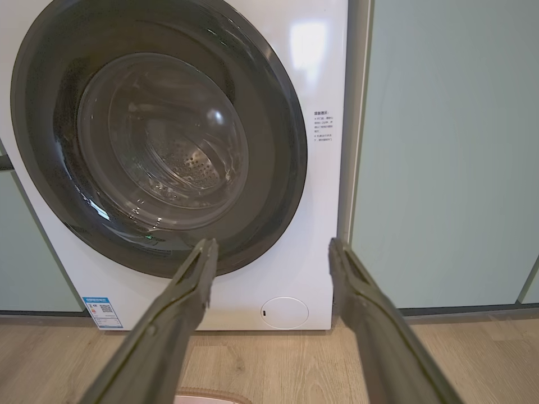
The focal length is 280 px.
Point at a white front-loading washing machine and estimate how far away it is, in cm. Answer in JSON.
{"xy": [165, 100], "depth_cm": 47.3}
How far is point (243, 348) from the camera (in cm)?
68.2
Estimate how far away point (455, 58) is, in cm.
43.9
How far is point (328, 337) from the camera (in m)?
0.699
